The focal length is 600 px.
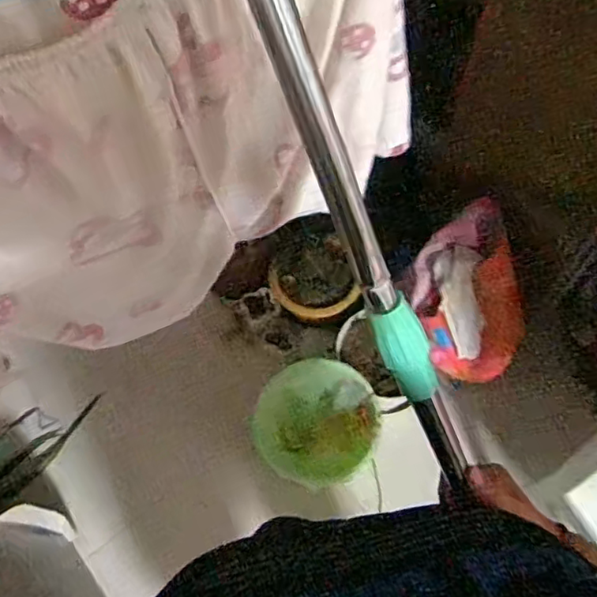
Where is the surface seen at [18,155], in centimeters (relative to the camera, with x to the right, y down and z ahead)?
(-17.3, -8.9, 37.4)

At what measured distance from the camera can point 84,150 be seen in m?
0.398

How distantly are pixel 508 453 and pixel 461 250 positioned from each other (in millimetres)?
579

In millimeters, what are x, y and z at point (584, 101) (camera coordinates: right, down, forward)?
(483, -333, 1019)

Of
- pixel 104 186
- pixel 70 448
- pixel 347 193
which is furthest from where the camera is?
pixel 70 448

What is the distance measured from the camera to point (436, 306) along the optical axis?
48.98 inches

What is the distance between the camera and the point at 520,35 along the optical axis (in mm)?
1071

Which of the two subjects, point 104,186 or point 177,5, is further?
point 104,186

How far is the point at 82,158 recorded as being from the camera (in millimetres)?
403

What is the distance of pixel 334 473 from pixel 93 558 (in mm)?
684

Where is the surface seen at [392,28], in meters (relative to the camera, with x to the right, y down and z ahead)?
(0.065, -0.187, 0.418)

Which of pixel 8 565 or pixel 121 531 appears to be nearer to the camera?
pixel 8 565

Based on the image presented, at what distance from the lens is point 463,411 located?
149.0 cm

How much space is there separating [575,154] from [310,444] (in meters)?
0.829

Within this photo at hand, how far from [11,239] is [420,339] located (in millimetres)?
303

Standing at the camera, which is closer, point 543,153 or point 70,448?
point 543,153

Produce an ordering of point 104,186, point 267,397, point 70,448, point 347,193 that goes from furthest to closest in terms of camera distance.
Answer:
point 70,448
point 267,397
point 104,186
point 347,193

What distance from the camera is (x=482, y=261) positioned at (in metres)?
1.231

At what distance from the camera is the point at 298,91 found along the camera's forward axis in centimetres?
27.5

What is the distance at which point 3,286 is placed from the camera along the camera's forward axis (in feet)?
1.547

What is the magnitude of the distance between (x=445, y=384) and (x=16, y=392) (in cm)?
106.2

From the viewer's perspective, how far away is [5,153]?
0.364 m

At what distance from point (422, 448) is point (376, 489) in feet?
0.482
